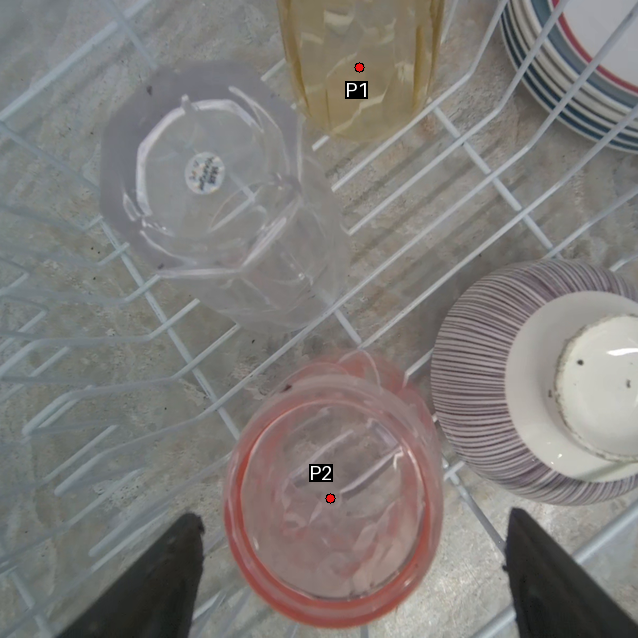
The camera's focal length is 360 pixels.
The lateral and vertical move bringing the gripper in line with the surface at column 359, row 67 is 0.3 inches right and 4.4 inches up.
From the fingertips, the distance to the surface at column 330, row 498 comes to 0.4 inches.
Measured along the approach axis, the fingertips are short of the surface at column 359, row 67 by 5.0 inches.
